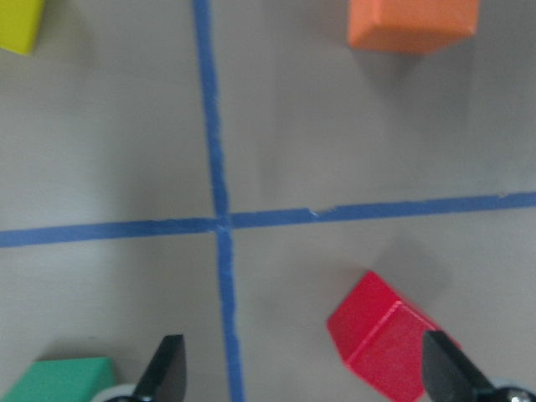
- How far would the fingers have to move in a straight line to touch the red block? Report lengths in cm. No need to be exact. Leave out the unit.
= 7
